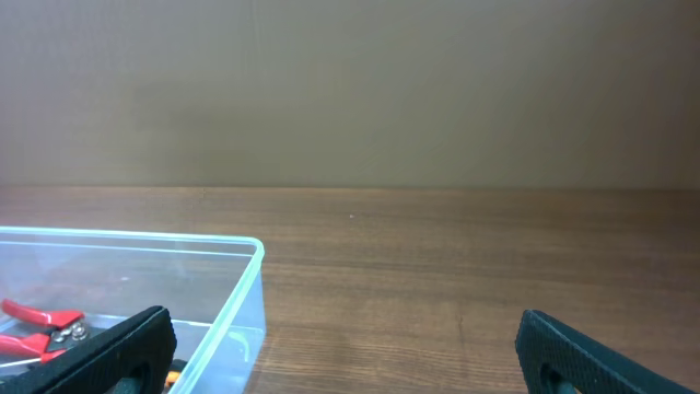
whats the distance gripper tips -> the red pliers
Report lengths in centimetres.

36.7cm

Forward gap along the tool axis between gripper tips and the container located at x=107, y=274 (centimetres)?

21.0cm

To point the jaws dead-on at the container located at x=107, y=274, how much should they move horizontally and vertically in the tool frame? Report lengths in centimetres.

Left by 23.7cm, then down by 14.3cm

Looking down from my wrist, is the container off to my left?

Yes

